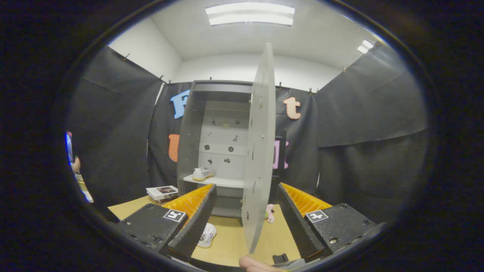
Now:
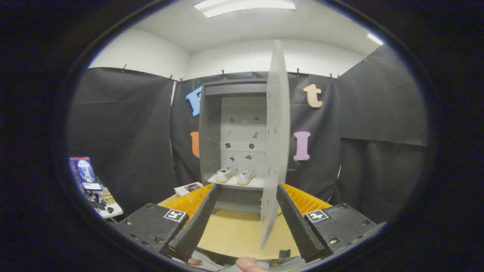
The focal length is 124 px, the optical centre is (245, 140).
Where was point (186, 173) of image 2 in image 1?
[159, 175]
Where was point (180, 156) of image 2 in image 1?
[155, 158]
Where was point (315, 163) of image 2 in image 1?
[294, 171]
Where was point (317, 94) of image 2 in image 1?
[296, 107]
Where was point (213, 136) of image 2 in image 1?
[193, 136]
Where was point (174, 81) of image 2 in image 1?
[163, 83]
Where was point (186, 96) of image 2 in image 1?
[171, 99]
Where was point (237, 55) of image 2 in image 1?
[226, 65]
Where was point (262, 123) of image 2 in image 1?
[243, 127]
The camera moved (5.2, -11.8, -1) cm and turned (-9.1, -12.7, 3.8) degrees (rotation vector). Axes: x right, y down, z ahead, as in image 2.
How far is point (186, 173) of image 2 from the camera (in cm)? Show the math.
In image 1: (159, 175)
Lens distortion: too large to triangulate
Depth ~ 126.8 cm
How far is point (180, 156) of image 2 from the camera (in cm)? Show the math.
In image 1: (155, 158)
Lens distortion: too large to triangulate
Depth ~ 124.7 cm
